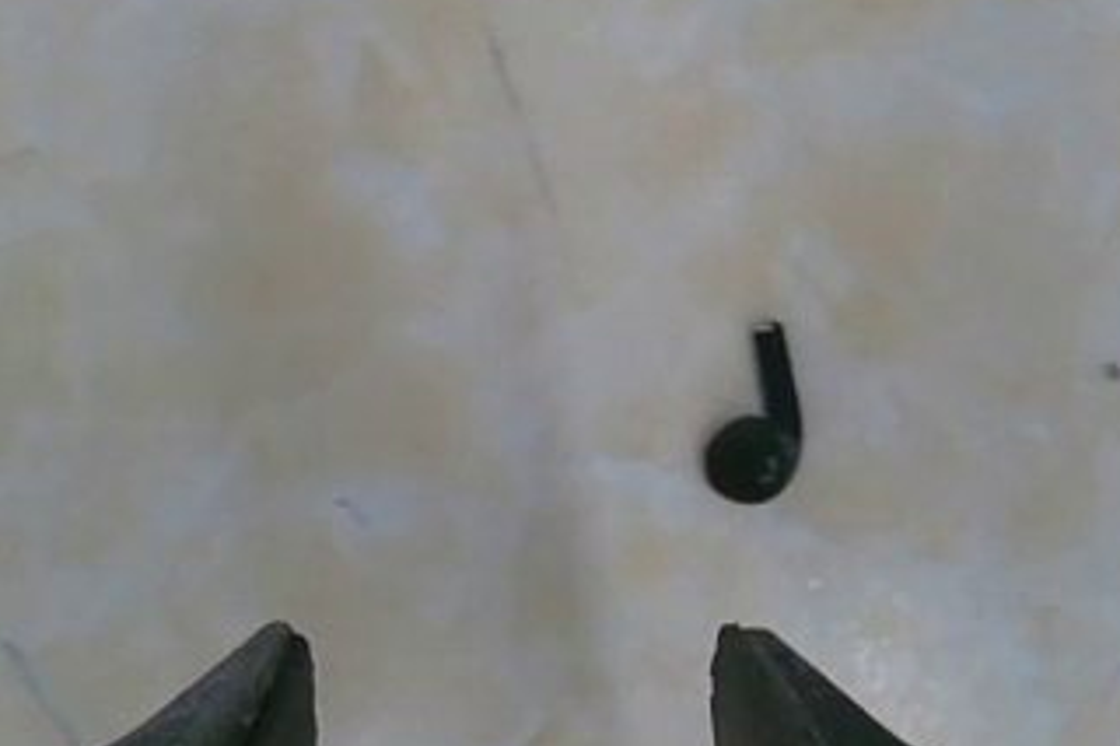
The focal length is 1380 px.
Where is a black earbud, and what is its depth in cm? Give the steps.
Pixel: (754, 453)
Edge pixels: (735, 498), (790, 361)
Size in pixels = sqrt((790 - 735)^2 + (498 - 361)^2) = 148 px
Actual size: about 2.6 cm
Distance from the camera = focal length * actual size / size in pixels = 1380 * 2.6 / 148 = 24.2 cm
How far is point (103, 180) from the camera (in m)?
0.256
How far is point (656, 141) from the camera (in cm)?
25.3
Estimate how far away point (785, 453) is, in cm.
24.3
